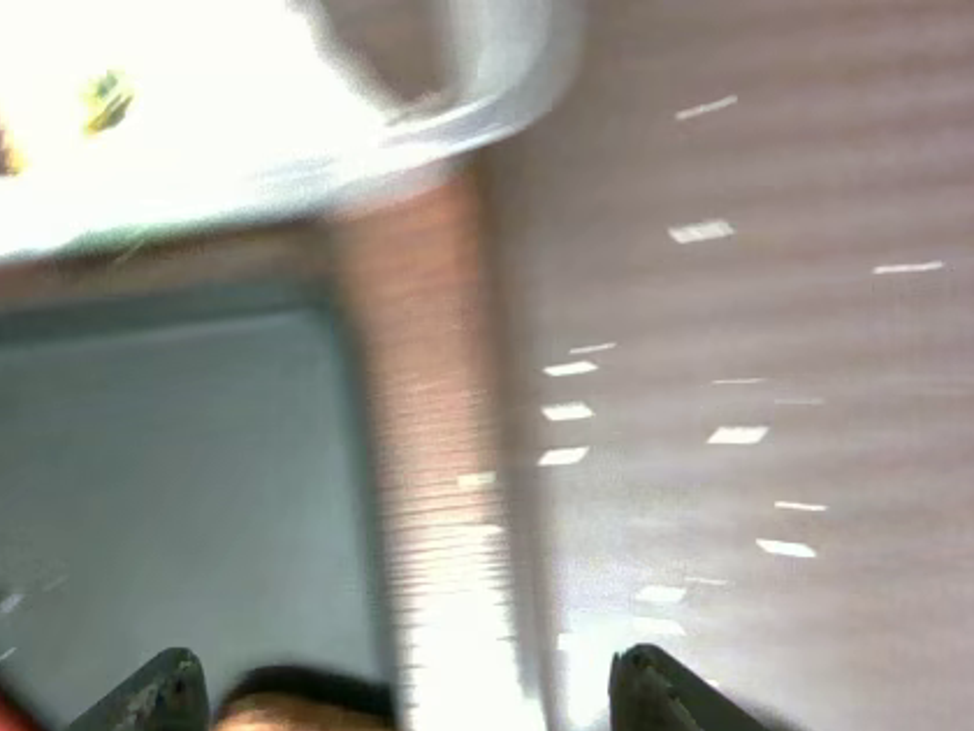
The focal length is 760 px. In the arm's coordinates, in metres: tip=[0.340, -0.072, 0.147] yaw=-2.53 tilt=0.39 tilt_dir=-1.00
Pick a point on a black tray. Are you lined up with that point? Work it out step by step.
Black tray: at (10, 465)
Going straight down, the gripper lands at: (398, 489)
Error right in the image ~ -0.127 m
Error up in the image ~ 0.006 m
Image right, in the arm's axes = (cos(yaw), sin(yaw)) = (cos(-2.53), sin(-2.53)) = (-0.819, -0.574)
Image up, in the arm's axes = (-sin(yaw), cos(yaw)) = (0.574, -0.819)
Move = error right * image right + error up * image up = -0.127 * (-0.819, -0.574) + 0.006 * (0.574, -0.819) = (0.107, 0.068) m
Target = tip + move = (0.340, -0.072) + (0.107, 0.068) = (0.447, -0.004) m
Length of the move = sqrt(0.107**2 + 0.068**2) = 0.127 m
Lined up (within 0.02 m)? 0.127 >= 0.02, so no
